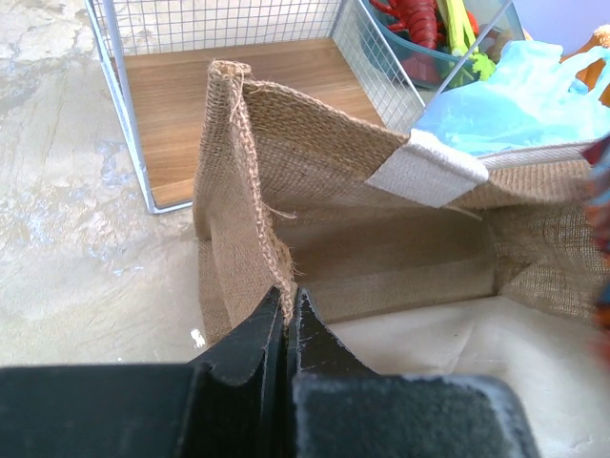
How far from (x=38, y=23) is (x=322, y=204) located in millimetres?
441

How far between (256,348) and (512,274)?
0.36 meters

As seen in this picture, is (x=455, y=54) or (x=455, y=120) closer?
(x=455, y=120)

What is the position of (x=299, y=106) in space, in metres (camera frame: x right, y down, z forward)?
(-0.004, -0.043, 0.126)

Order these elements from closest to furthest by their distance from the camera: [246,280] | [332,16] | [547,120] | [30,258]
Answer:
[246,280]
[30,258]
[547,120]
[332,16]

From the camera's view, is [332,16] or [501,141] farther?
[332,16]

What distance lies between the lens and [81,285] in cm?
31.2

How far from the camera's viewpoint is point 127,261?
331 mm

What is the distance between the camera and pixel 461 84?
49.4 centimetres

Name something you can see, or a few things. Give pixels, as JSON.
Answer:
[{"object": "brown woven burlap bag", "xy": [381, 248]}]

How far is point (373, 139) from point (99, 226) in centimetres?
29.7

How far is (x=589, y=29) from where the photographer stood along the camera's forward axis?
65.9cm

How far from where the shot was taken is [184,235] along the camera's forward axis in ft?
1.17

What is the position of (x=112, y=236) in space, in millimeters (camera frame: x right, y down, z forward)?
(-181, 4, 337)

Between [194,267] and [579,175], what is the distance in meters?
0.30

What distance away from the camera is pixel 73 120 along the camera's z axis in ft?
1.23

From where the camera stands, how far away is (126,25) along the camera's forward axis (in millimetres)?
430

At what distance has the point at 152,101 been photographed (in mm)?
396
